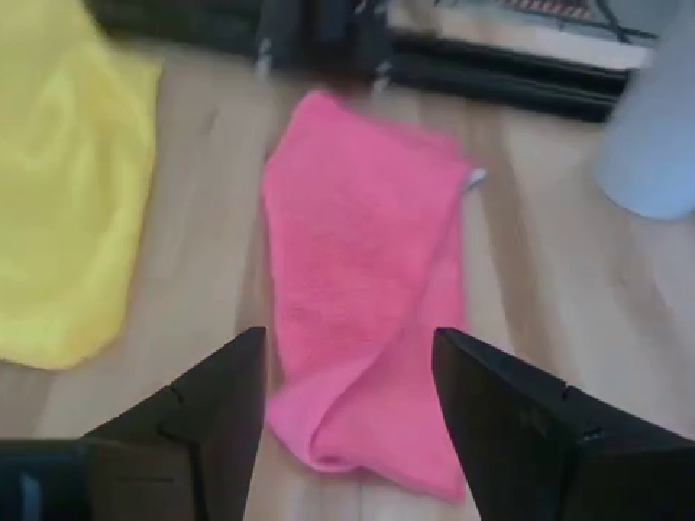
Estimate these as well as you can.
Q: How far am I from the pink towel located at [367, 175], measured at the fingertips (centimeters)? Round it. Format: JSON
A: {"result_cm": 26}
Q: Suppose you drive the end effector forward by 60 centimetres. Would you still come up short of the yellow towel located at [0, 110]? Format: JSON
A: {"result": false}
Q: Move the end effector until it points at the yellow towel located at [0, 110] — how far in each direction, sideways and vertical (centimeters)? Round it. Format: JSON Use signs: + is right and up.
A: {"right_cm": -22, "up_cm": 4}
